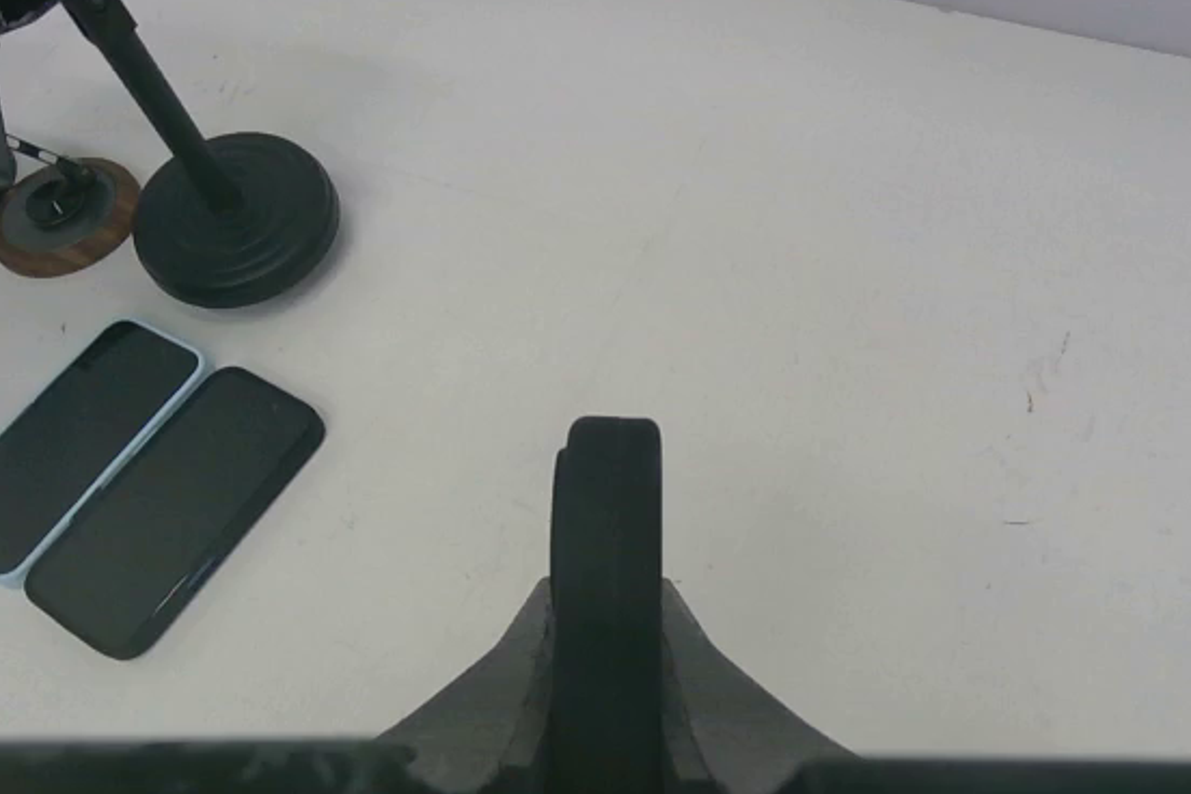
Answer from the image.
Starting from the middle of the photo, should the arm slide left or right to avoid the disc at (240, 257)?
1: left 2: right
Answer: 2: right
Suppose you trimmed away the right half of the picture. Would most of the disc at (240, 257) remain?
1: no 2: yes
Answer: 2: yes
